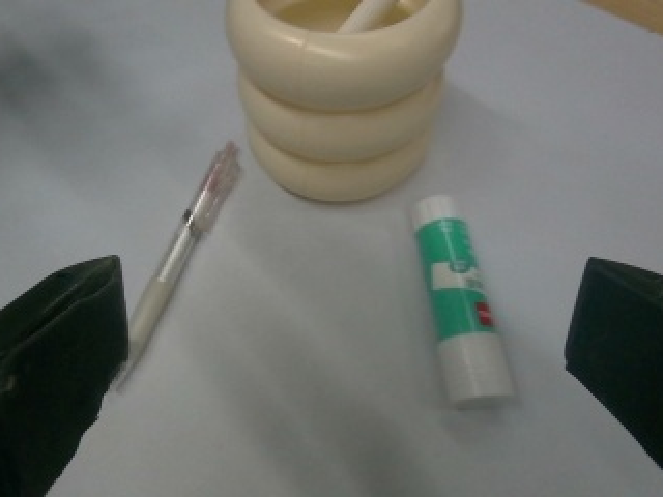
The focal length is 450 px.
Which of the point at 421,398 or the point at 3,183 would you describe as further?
the point at 3,183

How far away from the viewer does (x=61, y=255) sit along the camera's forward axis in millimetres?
231

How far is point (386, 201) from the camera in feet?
0.817

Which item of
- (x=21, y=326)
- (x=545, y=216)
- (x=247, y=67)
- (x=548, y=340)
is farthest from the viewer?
(x=545, y=216)

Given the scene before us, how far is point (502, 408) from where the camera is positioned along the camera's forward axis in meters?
0.197

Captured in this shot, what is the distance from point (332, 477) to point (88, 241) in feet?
0.567

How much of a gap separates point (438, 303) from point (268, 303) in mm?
80

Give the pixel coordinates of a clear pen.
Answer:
(177,253)

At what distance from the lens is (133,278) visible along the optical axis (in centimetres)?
22.5

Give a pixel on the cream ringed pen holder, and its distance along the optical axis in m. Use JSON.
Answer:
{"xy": [342, 88], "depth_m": 0.175}

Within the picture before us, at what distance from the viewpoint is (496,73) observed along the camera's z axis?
0.988 feet

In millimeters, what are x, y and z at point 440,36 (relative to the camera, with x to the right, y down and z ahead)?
(42, -83, 178)

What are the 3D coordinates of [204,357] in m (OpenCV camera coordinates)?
(-0.060, 0.051, 0.206)

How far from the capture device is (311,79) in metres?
0.173

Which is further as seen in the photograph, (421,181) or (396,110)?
(421,181)

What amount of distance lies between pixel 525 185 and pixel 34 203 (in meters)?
0.279

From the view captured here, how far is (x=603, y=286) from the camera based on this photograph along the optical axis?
8.3 cm

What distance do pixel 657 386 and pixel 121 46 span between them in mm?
362

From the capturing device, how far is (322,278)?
0.226 metres
